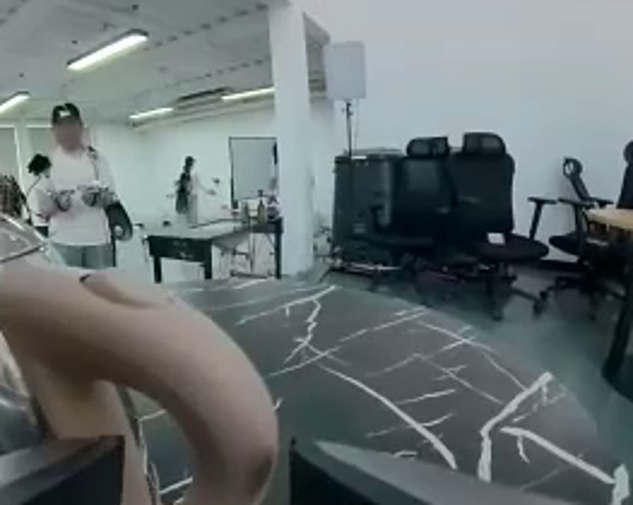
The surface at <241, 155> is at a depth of 481.6 cm.
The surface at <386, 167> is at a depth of 298.6 cm.
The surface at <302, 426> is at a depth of 29.8 cm.
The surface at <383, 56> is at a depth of 348.6 cm.
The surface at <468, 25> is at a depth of 314.0 cm.
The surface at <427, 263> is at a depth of 309.2 cm.
